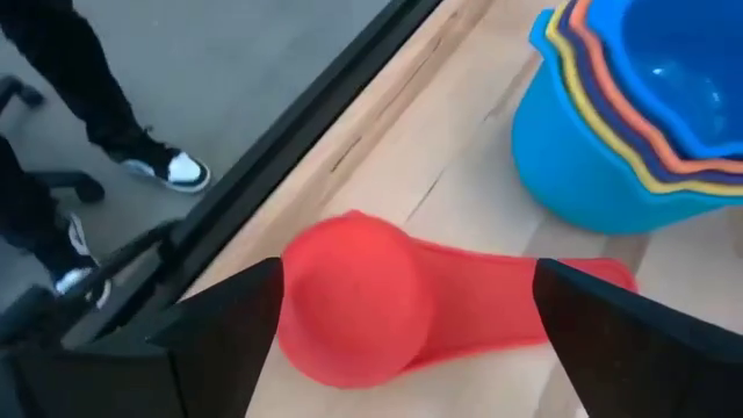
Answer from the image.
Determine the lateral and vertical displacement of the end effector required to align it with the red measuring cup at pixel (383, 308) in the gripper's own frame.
0.9 centimetres to the left, then 0.7 centimetres down.
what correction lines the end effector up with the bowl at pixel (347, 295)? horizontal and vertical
1.9 centimetres to the left, then 0.4 centimetres down.
